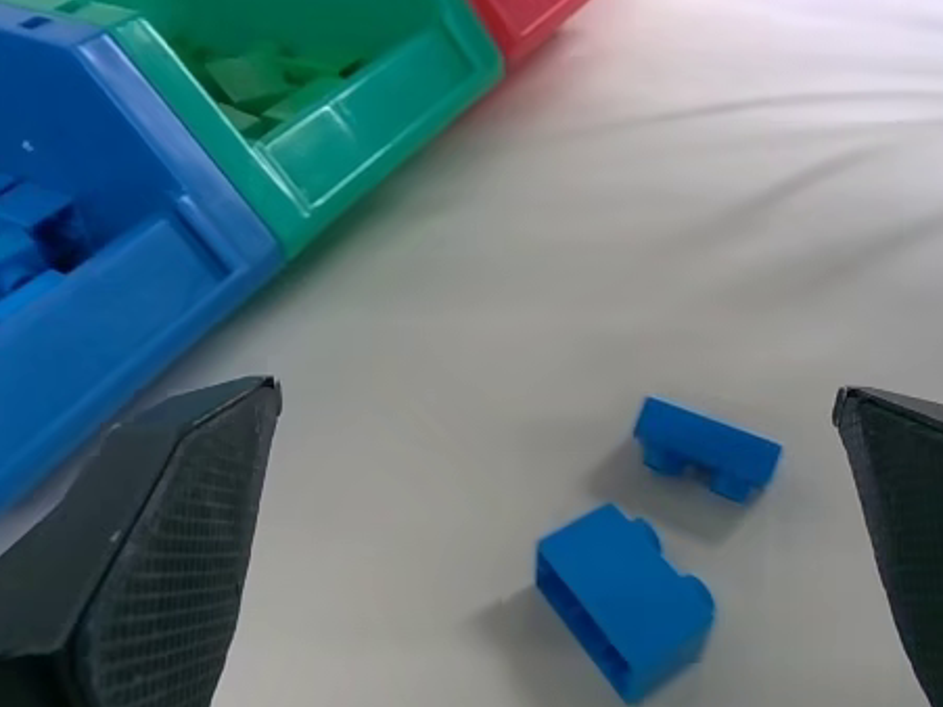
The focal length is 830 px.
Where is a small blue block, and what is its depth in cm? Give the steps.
Pixel: (638, 616)
Endpoints: (573, 524), (682, 667)
Apparent span = √((682 - 573)² + (667 - 524)²) = 180 px
Real span ≈ 3.3 cm
Distance from the camera = focal length · real span / apparent span = 830 · 3.3 / 180 = 15.2 cm
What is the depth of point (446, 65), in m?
0.271
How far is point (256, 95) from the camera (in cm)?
28.5
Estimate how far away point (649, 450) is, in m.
0.188
